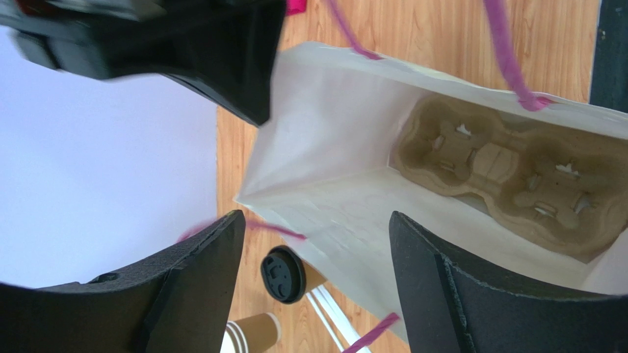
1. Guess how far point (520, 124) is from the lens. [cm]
I'd say 31.0 cm.
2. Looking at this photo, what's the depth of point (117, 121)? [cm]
Depth: 62.6 cm.
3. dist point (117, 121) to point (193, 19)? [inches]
24.4 in or so.
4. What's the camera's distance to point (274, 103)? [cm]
I'd say 21.6 cm.
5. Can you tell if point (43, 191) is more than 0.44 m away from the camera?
yes
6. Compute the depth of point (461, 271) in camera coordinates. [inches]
Depth: 3.2 in.
